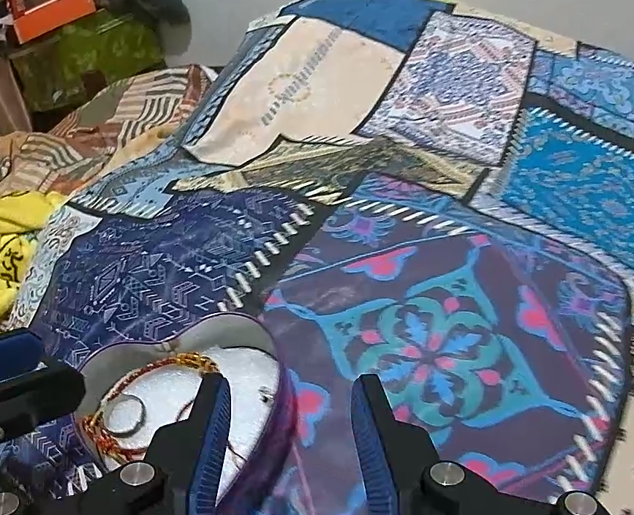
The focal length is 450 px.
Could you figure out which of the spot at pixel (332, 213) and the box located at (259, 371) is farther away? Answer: The spot at pixel (332, 213).
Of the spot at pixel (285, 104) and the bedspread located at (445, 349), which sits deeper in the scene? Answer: The spot at pixel (285, 104).
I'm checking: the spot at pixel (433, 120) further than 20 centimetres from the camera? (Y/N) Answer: Y.
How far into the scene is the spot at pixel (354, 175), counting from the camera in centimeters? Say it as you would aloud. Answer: Thirty-two centimetres.
